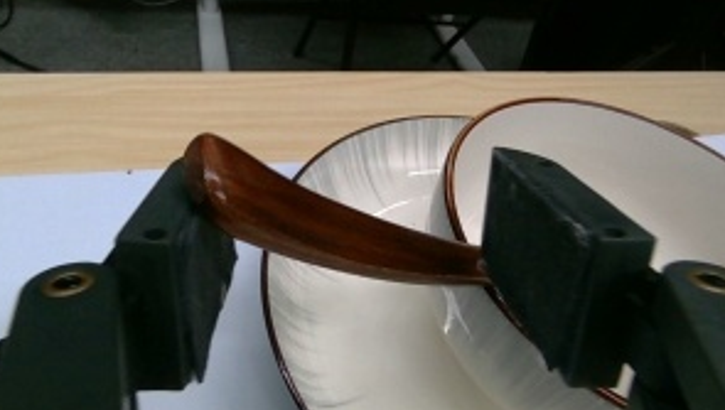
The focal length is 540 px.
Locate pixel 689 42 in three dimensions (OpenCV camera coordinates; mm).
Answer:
(717, -358, 1206)

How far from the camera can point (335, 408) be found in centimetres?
15.9

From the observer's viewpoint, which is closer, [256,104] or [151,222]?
[151,222]

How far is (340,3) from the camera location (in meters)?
1.654

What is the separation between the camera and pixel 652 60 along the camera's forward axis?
1269mm

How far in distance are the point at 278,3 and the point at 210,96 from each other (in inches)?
57.65

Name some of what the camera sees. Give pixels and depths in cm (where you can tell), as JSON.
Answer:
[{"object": "bowl", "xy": [640, 177], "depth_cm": 19.0}, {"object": "spoon", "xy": [323, 227]}]

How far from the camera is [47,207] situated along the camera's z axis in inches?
7.90

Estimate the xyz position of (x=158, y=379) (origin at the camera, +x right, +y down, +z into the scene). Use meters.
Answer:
(-0.030, 0.026, 0.078)

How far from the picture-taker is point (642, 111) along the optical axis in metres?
0.382

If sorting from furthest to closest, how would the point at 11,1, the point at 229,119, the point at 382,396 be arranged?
the point at 11,1, the point at 229,119, the point at 382,396

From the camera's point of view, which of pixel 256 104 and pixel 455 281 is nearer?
pixel 455 281

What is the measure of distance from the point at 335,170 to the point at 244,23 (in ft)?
4.761

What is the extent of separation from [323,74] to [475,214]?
19.3 centimetres

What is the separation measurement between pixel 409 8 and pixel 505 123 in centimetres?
87.3

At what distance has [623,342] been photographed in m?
0.081

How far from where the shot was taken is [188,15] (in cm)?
148.6

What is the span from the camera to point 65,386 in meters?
0.054
